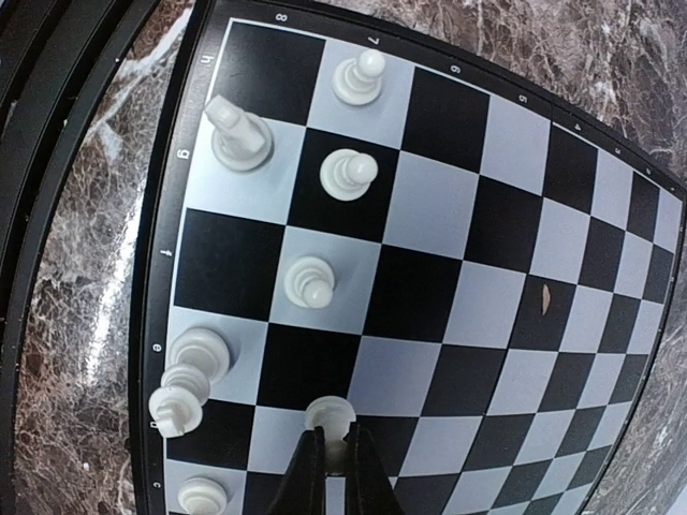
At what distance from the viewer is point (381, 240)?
119 mm

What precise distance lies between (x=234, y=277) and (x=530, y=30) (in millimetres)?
172

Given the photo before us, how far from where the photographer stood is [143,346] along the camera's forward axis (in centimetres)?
10.9

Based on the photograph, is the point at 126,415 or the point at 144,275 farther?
the point at 126,415

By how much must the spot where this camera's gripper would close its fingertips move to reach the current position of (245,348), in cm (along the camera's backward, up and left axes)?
(-2.2, 2.3, 2.9)

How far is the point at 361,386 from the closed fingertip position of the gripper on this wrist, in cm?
3.4

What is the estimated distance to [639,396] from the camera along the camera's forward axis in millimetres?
167

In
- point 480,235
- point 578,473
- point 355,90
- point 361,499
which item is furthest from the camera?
point 578,473

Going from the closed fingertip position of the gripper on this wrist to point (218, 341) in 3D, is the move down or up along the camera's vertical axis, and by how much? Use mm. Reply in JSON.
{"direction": "up", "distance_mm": 26}

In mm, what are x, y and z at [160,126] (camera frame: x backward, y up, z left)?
(-101, 41, 54)

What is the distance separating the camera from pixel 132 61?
10.9 centimetres

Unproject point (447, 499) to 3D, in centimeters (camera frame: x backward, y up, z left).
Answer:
(-14.4, -11.5, -5.4)

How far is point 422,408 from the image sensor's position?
13.2 cm

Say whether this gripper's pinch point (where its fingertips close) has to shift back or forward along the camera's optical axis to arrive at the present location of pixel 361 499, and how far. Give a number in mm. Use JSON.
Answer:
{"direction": "back", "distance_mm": 32}

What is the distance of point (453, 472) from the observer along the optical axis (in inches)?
5.57

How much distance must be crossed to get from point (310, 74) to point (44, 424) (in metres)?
0.18

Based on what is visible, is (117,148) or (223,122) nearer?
(223,122)

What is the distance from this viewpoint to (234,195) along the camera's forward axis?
0.11m

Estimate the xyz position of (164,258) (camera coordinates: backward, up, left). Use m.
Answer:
(-0.106, 0.000, 0.052)

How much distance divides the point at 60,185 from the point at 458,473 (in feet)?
0.68

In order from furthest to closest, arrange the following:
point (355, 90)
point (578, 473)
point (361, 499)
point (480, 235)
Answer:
1. point (578, 473)
2. point (480, 235)
3. point (355, 90)
4. point (361, 499)

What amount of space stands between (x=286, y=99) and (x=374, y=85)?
27 millimetres

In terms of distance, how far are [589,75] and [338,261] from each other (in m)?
0.17

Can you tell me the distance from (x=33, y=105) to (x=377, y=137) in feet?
0.43

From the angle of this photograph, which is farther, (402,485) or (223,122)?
(402,485)

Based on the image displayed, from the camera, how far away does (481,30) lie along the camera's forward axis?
0.13 m

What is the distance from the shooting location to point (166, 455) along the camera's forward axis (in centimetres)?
11.6
